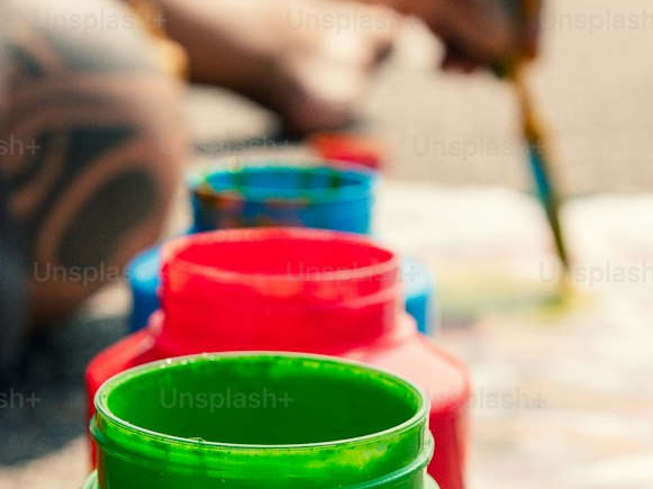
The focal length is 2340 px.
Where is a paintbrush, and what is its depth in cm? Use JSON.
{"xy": [538, 157], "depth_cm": 94.1}
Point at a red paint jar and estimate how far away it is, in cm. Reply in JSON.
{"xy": [298, 319], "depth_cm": 48.3}
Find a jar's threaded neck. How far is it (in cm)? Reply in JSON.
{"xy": [261, 453], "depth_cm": 38.0}
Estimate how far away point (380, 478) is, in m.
0.39
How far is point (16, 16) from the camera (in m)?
0.75
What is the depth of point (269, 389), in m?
0.43
